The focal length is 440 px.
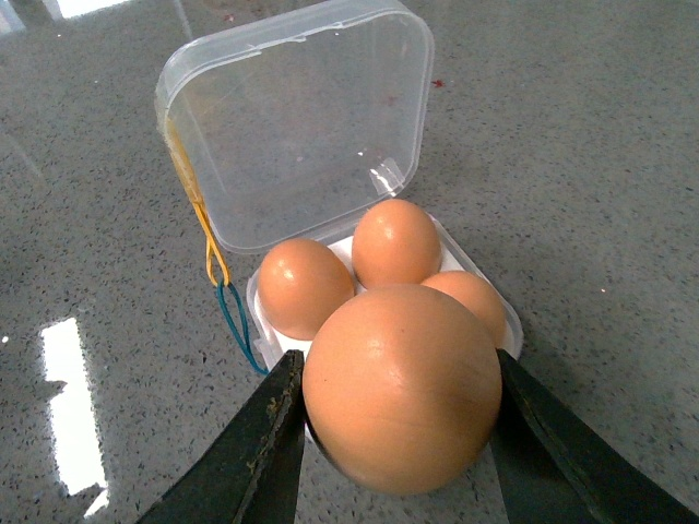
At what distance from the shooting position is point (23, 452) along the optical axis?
0.20 m

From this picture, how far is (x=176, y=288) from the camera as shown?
250 millimetres

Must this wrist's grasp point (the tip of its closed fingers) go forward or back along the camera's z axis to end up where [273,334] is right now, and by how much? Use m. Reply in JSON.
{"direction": "forward", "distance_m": 0.088}

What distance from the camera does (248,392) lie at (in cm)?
20.6

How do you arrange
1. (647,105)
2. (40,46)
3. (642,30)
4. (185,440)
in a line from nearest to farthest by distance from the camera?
(185,440) < (647,105) < (642,30) < (40,46)

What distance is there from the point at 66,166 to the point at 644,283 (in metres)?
0.40

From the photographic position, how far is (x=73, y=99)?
15.66 inches

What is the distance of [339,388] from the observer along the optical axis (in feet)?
0.26

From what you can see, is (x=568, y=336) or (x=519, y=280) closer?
(x=568, y=336)

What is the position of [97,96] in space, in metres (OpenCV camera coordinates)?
(-0.233, -0.158, 0.398)

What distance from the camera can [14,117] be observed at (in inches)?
15.30

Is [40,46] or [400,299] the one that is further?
[40,46]

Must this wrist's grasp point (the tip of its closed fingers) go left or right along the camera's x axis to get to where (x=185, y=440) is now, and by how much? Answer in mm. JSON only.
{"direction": "left", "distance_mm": 82}

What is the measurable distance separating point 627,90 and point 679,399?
258mm

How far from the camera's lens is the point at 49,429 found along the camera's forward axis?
20.5cm

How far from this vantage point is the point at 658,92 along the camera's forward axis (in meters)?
0.33

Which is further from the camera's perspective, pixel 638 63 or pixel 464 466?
pixel 638 63

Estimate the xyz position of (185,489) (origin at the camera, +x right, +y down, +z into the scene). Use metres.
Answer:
(-0.023, 0.031, 0.060)

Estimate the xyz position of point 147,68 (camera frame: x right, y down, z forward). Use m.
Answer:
(-0.199, -0.196, 0.423)

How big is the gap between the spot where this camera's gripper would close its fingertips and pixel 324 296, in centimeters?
8.1

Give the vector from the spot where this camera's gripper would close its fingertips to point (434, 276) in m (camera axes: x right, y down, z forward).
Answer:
(0.026, -0.019, 0.073)

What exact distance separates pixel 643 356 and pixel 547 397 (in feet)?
0.52

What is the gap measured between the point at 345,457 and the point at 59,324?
23.0 cm

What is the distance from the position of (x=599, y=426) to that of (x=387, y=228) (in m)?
0.12

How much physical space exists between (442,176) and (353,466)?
24.5 cm

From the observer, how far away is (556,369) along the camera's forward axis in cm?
20.3

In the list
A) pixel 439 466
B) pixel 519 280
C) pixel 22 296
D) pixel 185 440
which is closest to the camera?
pixel 439 466
